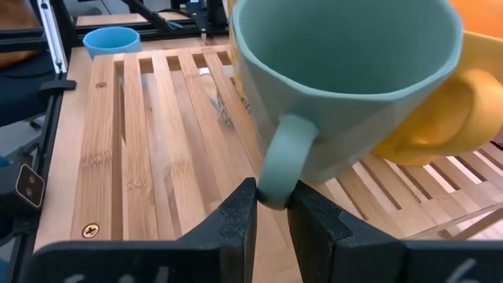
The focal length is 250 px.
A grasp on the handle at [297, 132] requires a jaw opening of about 1.4 cm.
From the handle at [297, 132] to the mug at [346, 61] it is 8.2 cm.
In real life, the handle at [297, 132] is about 3.5 cm long.
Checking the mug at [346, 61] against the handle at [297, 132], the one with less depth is the handle.
